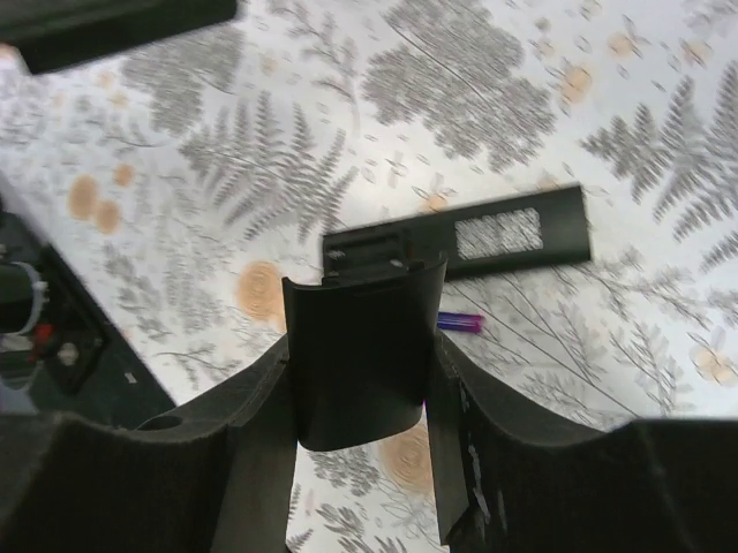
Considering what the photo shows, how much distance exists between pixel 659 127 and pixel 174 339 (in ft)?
1.098

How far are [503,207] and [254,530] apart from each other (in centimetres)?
19.2

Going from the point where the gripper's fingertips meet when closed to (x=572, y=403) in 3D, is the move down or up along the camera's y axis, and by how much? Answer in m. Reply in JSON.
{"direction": "down", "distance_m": 0.042}

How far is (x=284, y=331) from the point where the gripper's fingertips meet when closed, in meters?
0.161

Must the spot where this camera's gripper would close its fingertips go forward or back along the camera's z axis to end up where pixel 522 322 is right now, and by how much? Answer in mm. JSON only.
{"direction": "forward", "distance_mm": 88}

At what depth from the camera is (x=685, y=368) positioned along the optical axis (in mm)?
206

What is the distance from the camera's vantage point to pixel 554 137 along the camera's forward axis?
23.5 cm

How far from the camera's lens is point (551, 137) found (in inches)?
9.29

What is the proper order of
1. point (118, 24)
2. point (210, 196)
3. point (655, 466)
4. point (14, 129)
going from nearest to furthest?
point (655, 466)
point (118, 24)
point (210, 196)
point (14, 129)

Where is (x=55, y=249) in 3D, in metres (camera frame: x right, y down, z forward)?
(-0.287, -0.029, 0.411)

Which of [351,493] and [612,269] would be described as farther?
[351,493]

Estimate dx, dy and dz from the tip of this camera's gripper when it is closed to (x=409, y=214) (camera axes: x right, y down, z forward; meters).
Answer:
(0.025, -0.058, 0.118)

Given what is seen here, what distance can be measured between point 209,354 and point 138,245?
0.373 feet

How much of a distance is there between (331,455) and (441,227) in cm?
15.5

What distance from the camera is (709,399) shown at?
0.662ft

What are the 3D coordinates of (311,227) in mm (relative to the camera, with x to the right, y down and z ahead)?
(-37, -35, 295)

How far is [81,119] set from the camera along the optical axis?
405 millimetres

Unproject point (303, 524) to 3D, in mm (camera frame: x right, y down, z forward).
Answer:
(-42, 155, 287)

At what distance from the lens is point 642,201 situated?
0.217m

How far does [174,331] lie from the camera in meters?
0.342

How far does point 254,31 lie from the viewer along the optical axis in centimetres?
32.5

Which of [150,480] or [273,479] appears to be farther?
[273,479]

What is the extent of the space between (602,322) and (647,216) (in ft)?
0.181

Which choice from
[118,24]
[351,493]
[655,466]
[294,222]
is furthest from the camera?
[294,222]

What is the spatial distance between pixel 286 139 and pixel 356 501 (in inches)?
9.33

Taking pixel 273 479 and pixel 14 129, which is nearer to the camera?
pixel 273 479

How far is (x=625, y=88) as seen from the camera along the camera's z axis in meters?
0.222
